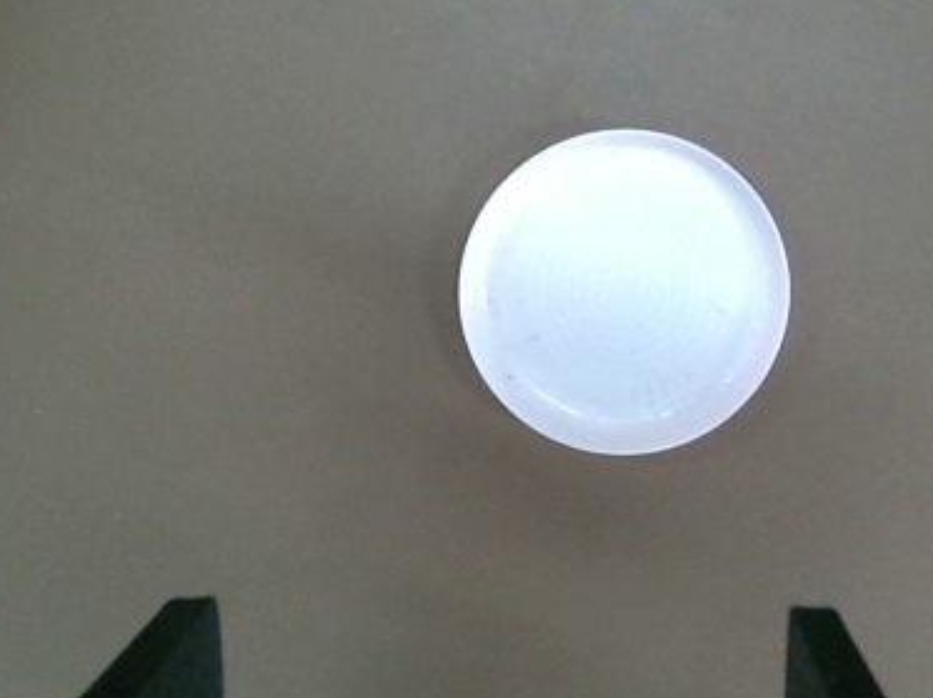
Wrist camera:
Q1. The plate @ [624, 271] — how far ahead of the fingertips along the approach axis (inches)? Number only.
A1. 15.6

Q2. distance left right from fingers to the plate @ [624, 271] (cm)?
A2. right 4.2

